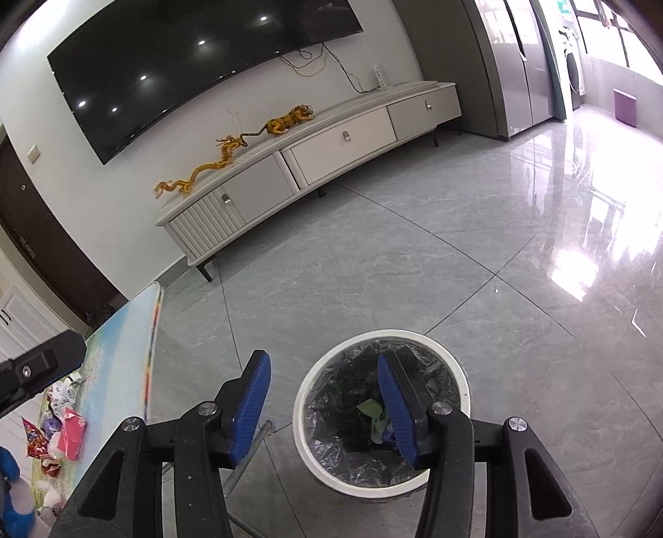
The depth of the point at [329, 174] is 1278mm.
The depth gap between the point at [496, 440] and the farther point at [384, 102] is 1121mm.
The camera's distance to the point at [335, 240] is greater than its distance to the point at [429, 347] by 739mm.
